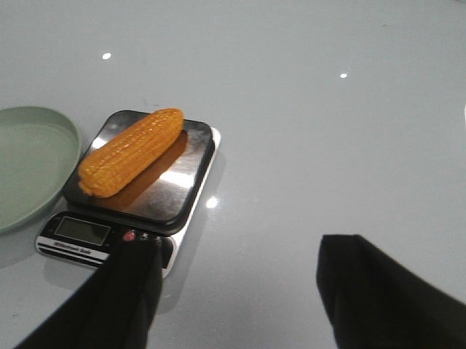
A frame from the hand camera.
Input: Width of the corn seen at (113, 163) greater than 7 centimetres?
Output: No
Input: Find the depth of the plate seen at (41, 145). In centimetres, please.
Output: 47 centimetres, roughly.
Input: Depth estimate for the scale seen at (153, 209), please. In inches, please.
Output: It's about 14 inches away.
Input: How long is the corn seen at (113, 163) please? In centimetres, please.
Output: I'd say 13 centimetres.
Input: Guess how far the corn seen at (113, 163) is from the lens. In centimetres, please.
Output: Around 35 centimetres.
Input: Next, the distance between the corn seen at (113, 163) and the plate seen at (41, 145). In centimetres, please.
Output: My estimate is 18 centimetres.
